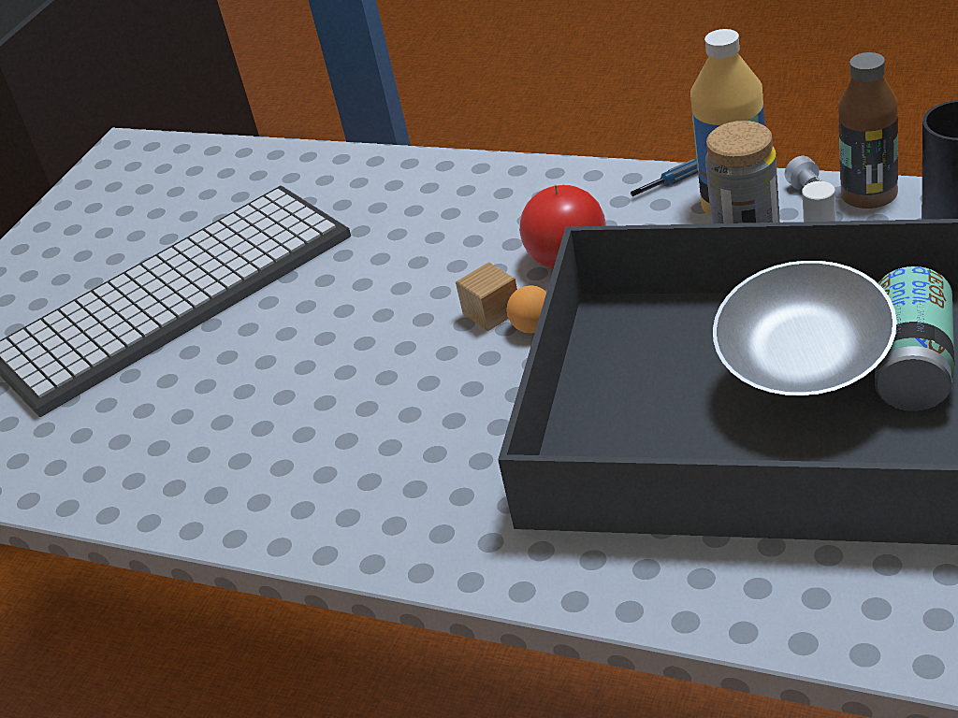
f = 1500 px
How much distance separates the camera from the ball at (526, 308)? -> 133 cm.
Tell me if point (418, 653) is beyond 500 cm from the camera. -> No.
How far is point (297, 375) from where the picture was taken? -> 137 cm.
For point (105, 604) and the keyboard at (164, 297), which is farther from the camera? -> Point (105, 604).
